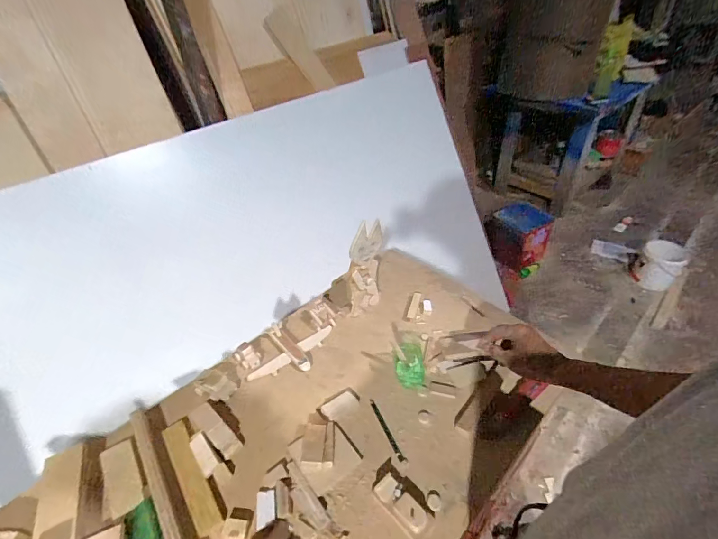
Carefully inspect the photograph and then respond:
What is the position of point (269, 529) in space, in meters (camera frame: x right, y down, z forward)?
(-0.128, 0.372, 0.533)

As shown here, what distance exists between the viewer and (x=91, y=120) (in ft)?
3.29

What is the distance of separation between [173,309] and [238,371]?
60.1 cm

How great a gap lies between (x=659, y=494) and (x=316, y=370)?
563 millimetres

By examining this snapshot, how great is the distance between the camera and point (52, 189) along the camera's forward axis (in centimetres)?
93.4

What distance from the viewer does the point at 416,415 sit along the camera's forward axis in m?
0.66

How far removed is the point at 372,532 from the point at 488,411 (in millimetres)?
274

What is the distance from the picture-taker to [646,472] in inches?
10.61

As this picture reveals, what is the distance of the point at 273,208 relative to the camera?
47.76 inches

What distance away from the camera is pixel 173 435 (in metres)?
0.64

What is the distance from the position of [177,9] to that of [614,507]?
50.98 inches

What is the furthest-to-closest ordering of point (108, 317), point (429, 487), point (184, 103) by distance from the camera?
1. point (184, 103)
2. point (108, 317)
3. point (429, 487)

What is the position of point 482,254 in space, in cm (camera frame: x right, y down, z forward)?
(57.9, -6.9, 174.0)

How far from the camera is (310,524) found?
1.769ft

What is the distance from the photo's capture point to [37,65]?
895 mm

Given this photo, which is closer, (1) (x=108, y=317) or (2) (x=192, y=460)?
(2) (x=192, y=460)

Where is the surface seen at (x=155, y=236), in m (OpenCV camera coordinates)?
(-0.606, -0.099, 1.106)

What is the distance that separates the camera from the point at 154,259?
1.13 m

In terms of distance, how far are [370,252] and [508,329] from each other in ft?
1.00

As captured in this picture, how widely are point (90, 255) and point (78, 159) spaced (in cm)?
26.3

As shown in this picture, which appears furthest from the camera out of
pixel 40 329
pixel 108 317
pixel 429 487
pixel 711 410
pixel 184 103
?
pixel 184 103

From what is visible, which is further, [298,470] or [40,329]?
[40,329]
